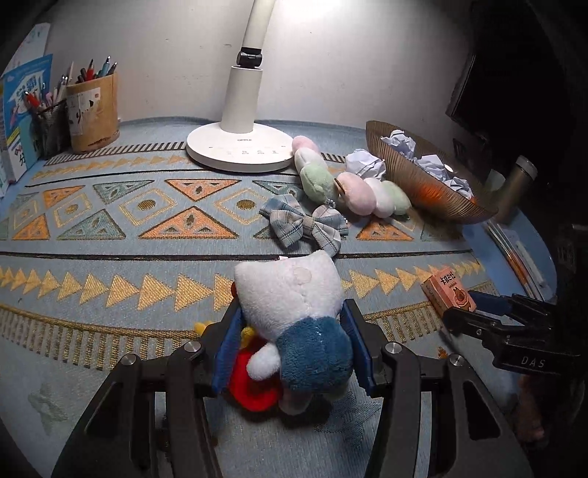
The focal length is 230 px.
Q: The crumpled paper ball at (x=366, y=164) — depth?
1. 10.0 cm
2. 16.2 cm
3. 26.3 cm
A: 3. 26.3 cm
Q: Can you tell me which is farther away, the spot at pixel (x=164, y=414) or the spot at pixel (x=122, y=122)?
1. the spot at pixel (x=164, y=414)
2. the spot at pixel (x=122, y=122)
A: 2. the spot at pixel (x=122, y=122)
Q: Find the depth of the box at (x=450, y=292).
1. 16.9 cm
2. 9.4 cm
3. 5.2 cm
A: 1. 16.9 cm
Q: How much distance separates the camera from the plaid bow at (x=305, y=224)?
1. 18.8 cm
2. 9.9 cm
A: 1. 18.8 cm
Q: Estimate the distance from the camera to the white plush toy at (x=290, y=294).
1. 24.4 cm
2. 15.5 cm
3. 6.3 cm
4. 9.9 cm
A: 4. 9.9 cm
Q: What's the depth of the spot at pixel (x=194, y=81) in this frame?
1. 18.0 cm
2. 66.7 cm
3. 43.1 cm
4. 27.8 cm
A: 4. 27.8 cm
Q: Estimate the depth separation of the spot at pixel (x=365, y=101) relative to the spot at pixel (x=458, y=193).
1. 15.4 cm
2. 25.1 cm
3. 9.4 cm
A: 1. 15.4 cm
